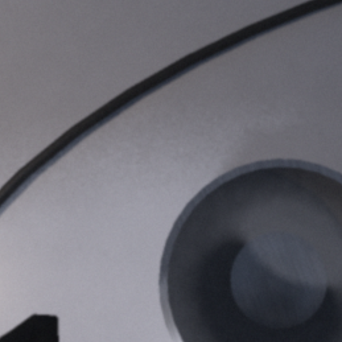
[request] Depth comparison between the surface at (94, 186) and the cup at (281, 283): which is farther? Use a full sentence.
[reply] Between the cup at (281, 283) and the surface at (94, 186), the one that lies farther from the camera is the surface at (94, 186).
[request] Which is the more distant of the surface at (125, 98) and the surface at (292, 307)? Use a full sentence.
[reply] Between the surface at (125, 98) and the surface at (292, 307), the one lying at greater depth is the surface at (125, 98).
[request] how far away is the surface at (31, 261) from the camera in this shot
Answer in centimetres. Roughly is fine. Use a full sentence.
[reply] The surface at (31, 261) appears at a camera distance of 28 cm.
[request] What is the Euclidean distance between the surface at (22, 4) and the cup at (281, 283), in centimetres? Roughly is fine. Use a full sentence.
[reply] The real-world distance between the surface at (22, 4) and the cup at (281, 283) is approximately 24 cm.
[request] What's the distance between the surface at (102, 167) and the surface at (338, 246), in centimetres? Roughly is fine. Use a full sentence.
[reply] Measured point to point, the surface at (102, 167) and the surface at (338, 246) are 15 cm apart.
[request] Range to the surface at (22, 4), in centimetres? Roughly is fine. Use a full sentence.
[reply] The camera sees the surface at (22, 4) at a depth of 32 cm.
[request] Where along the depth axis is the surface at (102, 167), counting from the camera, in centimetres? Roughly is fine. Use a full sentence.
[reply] Relative to the camera, the surface at (102, 167) sits at a depth of 29 cm.
